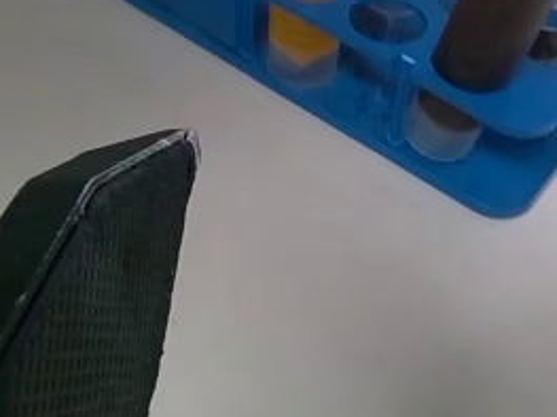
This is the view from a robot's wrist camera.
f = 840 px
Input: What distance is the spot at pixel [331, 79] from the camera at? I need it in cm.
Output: ~31.9 cm
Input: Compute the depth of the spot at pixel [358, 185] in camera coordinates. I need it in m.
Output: ~0.296 m
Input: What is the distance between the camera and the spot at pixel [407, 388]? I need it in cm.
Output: ~24.3 cm
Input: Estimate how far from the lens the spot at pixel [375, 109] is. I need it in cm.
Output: ~30.8 cm
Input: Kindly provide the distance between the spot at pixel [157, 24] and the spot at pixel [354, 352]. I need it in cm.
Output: ~16.6 cm
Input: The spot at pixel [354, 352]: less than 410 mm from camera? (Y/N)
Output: Y
